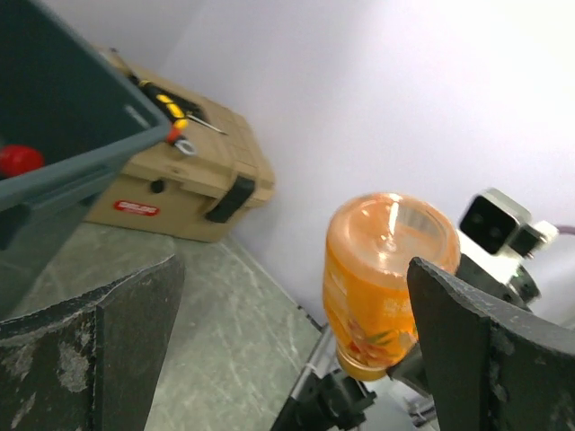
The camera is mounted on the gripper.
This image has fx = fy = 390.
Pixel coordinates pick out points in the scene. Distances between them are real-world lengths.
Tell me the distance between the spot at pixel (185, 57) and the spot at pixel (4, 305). Approx. 660 mm.
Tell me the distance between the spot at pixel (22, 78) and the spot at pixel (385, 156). Approx. 611 mm.
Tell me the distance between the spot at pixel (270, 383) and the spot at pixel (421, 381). Approx. 495 mm.
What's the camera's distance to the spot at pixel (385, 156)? Approx. 787 mm.
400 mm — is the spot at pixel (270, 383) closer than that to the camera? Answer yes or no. No.
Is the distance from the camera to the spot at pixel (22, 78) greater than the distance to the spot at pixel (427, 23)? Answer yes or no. No.
